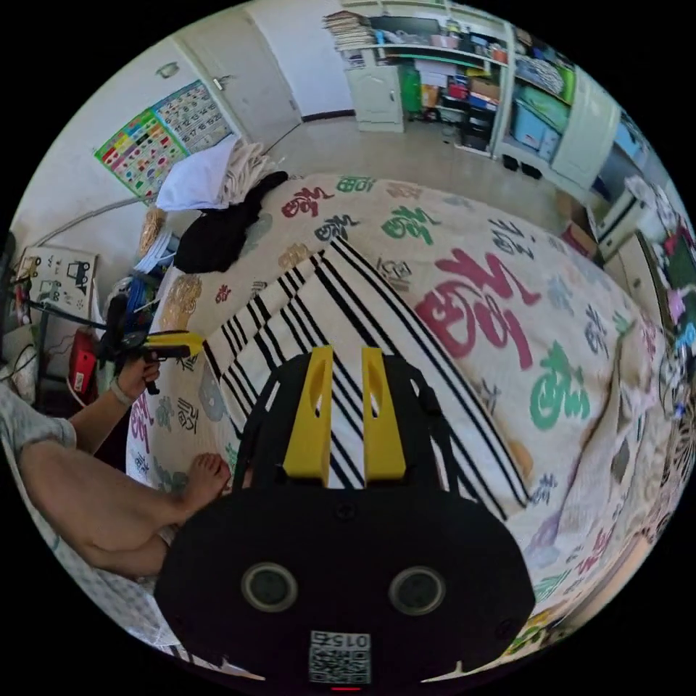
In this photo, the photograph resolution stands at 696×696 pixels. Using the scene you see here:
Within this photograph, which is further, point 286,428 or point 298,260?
point 298,260

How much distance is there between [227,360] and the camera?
33.0 centimetres

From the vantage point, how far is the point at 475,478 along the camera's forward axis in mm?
221

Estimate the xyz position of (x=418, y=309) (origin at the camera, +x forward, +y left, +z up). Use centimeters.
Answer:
(28.8, -10.7, 6.3)

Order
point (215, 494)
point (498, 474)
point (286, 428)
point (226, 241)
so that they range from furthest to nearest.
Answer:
point (226, 241)
point (215, 494)
point (498, 474)
point (286, 428)

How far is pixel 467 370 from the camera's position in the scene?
25.8cm

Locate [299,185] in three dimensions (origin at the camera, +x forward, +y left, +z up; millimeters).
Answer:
(400, 120, 413)

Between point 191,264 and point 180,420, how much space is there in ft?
1.204

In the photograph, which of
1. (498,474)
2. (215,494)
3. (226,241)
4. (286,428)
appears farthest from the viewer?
(226,241)

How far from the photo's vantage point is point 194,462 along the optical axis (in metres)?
0.324

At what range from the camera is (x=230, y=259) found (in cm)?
38.1

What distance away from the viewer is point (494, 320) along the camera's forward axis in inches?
10.33

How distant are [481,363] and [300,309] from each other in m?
0.287

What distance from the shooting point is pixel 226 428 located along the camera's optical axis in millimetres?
309

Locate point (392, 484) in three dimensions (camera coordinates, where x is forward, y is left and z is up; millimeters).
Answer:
(57, -15, -43)

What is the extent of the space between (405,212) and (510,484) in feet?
1.653

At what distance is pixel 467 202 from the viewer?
0.326 meters

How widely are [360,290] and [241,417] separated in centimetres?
28.5

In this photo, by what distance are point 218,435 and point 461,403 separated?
407mm

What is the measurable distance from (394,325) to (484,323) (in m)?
0.142

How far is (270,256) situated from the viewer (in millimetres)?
361

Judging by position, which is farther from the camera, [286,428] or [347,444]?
[347,444]

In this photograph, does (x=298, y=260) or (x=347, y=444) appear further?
(x=298, y=260)
